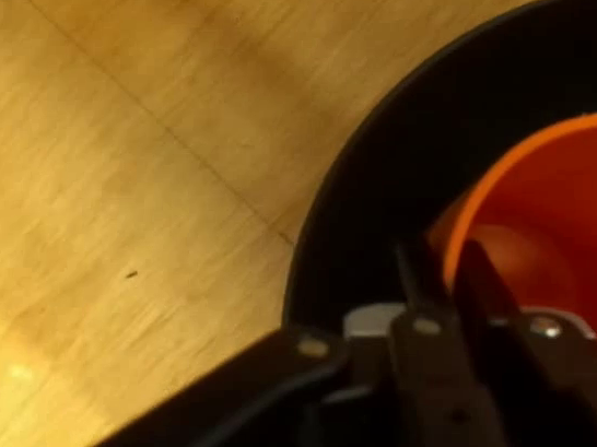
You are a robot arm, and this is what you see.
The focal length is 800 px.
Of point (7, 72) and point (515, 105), point (7, 72) is lower.
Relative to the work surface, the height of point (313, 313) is 6.2 centimeters.
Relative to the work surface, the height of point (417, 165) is 4.7 centimeters.
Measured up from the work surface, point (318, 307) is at 6.1 centimeters.
